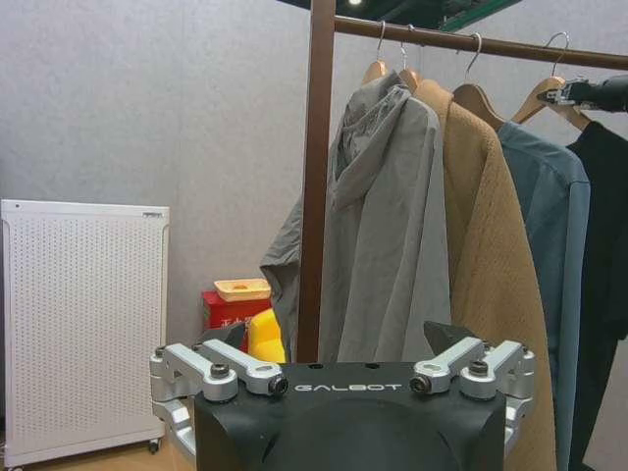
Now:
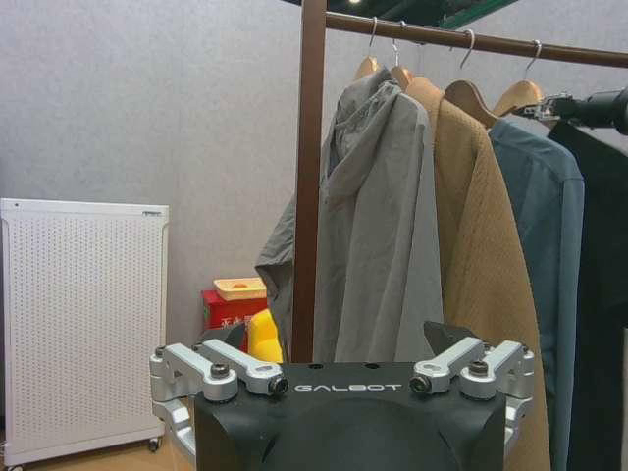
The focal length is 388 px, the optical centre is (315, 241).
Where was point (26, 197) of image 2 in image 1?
[26, 198]
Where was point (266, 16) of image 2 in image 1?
[266, 17]
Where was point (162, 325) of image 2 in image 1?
[162, 326]
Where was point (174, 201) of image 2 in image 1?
[174, 202]
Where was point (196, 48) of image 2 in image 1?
[197, 49]
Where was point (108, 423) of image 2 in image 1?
[108, 424]
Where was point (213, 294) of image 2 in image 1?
[213, 295]
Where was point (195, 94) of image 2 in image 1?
[196, 95]
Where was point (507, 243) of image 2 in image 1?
[516, 245]
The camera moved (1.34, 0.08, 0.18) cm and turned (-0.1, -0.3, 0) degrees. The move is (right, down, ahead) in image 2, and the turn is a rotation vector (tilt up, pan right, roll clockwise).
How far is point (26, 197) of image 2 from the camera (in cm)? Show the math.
Same point in image 1: (26, 198)
Lens distortion: small
Corrected for the turn = (26, 198) rotated by (0.1, 0.3, 0) degrees = (29, 197)
Shift in x = 29 - 26 = 3 px, too small to triangulate
Estimated depth: about 168.5 cm
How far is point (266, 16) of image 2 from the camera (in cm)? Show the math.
Same point in image 1: (266, 17)
Lens distortion: small
Corrected for the turn = (266, 17) rotated by (0.1, 0.3, 0) degrees = (268, 16)
Shift in x = 268 - 266 = 2 px, too small to triangulate
Estimated depth: about 206.7 cm
